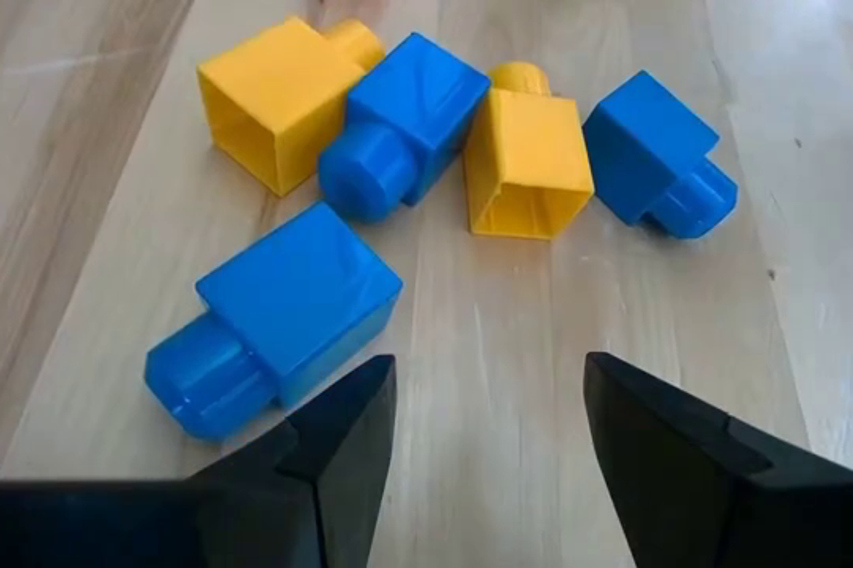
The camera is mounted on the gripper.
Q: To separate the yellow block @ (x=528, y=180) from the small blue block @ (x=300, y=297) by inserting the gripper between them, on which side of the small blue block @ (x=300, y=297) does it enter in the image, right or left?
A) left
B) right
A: B
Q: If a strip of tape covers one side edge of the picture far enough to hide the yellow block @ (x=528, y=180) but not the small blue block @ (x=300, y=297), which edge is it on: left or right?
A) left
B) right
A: B
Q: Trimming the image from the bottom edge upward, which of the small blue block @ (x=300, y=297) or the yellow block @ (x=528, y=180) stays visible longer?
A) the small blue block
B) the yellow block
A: B
